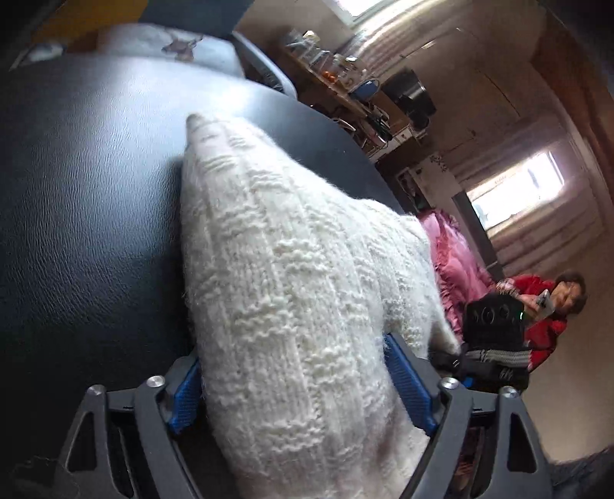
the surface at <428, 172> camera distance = 2403 mm.
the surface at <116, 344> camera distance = 92 mm.
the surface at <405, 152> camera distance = 2403 mm.
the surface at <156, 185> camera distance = 147 mm.
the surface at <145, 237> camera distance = 128 mm.
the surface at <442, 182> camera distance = 2353 mm.
